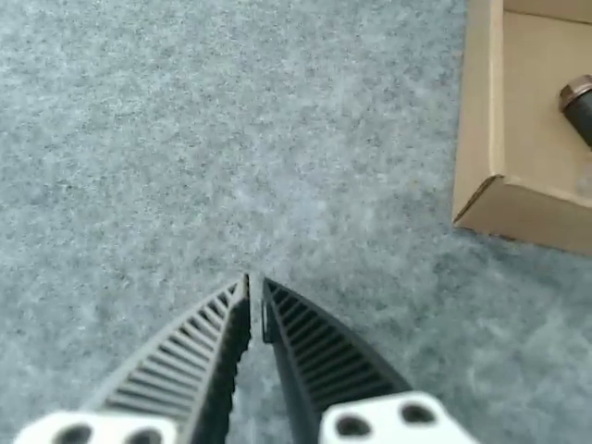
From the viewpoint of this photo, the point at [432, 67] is 21 centimeters away.
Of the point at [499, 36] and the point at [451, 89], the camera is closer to the point at [499, 36].
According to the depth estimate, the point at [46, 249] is 17 centimeters from the camera.
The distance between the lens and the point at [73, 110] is 20 centimeters.
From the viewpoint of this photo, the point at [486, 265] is 17 centimeters away.
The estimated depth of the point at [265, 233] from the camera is 18 centimeters.
